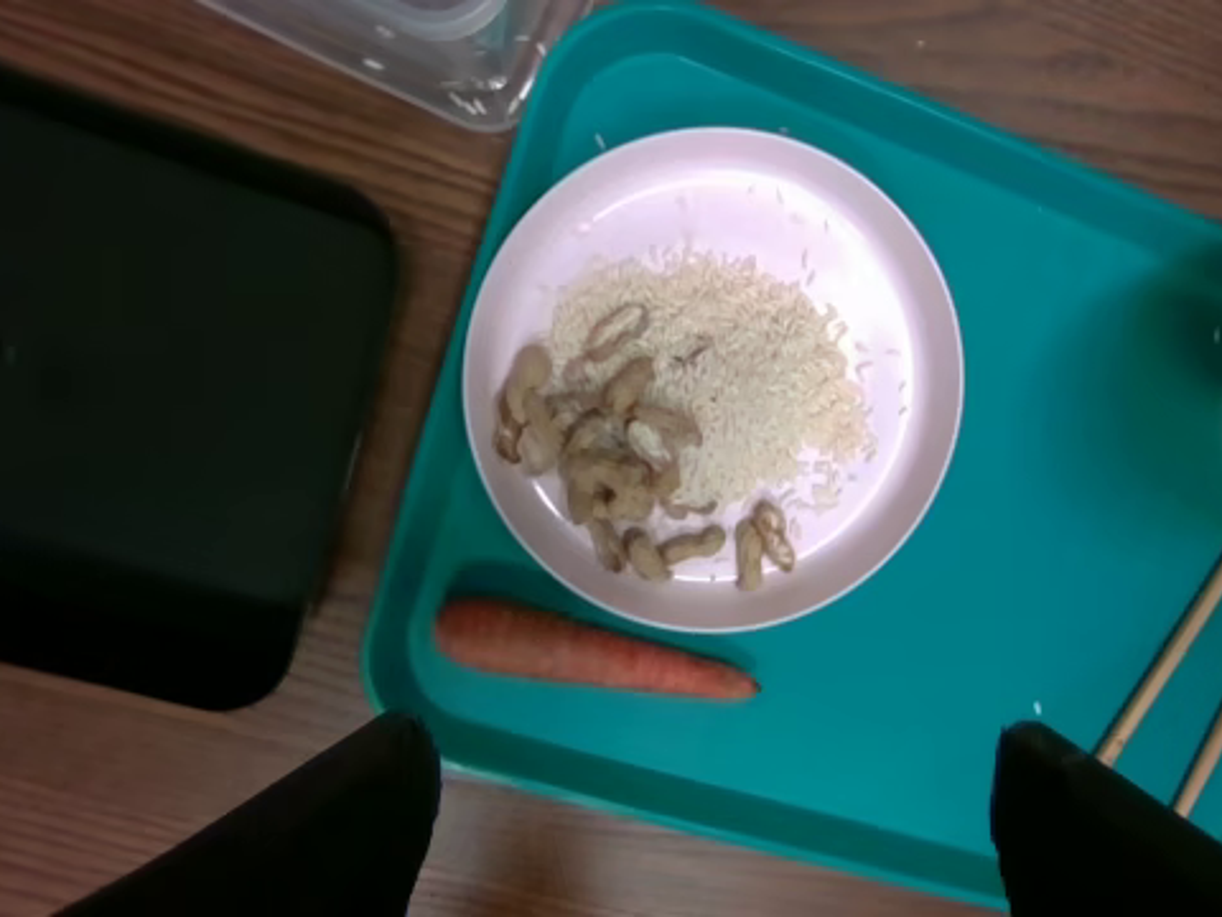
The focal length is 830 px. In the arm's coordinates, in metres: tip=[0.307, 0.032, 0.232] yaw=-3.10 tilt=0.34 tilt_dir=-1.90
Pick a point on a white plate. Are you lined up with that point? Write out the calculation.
White plate: at (719, 189)
Spot straight below the gripper: (639, 475)
Gap right in the picture ≈ 0.030 m
Gap up in the picture ≈ 0.105 m
Picture right, in the arm's axes = (cos(yaw), sin(yaw)) = (cos(-3.10), sin(-3.10)) = (-0.999, -0.042)
Picture up, in the arm's axes = (-sin(yaw), cos(yaw)) = (0.042, -0.999)
Move = gap right × picture right + gap up × picture up = 0.030 × (-0.999, -0.042) + 0.105 × (0.042, -0.999) = (-0.026, -0.106) m
New position = tip + move = (0.307, 0.032) + (-0.026, -0.106) = (0.281, -0.074) m
Distance to move = √((-0.026)² + (-0.106)²) = 0.109 m
Lined up (within 0.02 m)? 0.109 ≥ 0.02, so no
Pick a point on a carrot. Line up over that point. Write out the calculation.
Carrot: at (502, 638)
Spot straight below the gripper: (639, 475)
Gap right in the picture ≈ -0.052 m
Gap up in the picture ≈ -0.061 m
Picture right, in the arm's axes = (cos(yaw), sin(yaw)) = (cos(-3.10), sin(-3.10)) = (-0.999, -0.042)
Picture up, in the arm's axes = (-sin(yaw), cos(yaw)) = (0.042, -0.999)
Move = gap right × picture right + gap up × picture up = -0.052 × (-0.999, -0.042) + (-0.061) × (0.042, -0.999) = (0.049, 0.063) m
New position = tip + move = (0.307, 0.032) + (0.049, 0.063) = (0.356, 0.095) m
Distance to move = √(0.049² + 0.063²) = 0.080 m
Already lined up (within 0.02 m)? 0.080 ≥ 0.02, so no
